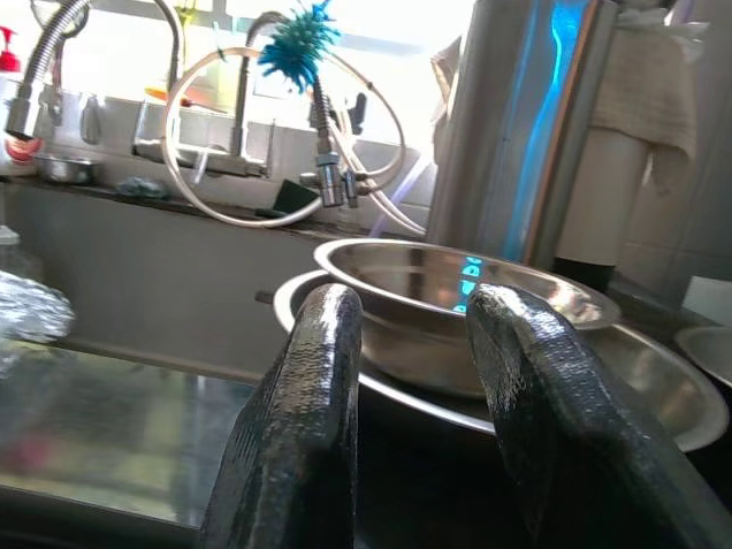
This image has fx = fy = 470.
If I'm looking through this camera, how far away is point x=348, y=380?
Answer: 0.068 metres
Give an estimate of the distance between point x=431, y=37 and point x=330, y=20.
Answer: 0.219 metres
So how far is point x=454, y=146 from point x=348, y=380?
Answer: 0.344 metres
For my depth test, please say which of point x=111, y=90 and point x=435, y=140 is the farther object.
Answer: Point x=111, y=90
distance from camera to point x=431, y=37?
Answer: 0.621 metres
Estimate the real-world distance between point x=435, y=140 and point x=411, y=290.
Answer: 0.269 metres
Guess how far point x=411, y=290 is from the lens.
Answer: 0.271 metres
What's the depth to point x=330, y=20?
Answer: 0.456 metres
